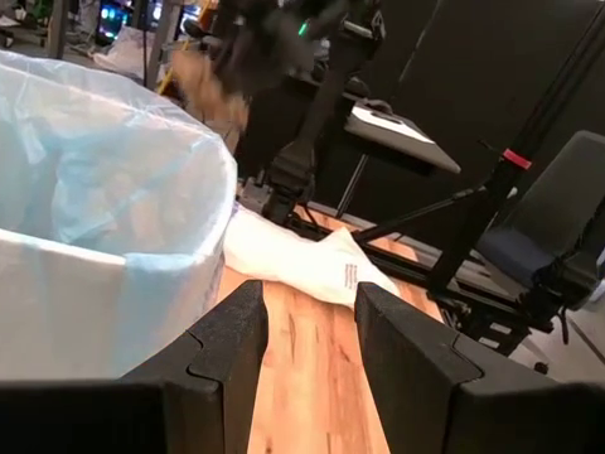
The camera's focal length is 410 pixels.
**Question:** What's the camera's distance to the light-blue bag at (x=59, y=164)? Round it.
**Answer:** Around 27 cm.

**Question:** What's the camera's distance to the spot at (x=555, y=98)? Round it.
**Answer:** Around 70 cm.

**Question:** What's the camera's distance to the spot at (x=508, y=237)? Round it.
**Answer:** Around 199 cm.

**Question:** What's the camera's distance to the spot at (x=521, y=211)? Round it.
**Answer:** Around 205 cm.

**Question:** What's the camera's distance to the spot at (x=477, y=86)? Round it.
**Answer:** Around 232 cm.

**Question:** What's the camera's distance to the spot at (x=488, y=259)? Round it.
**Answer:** Around 191 cm.

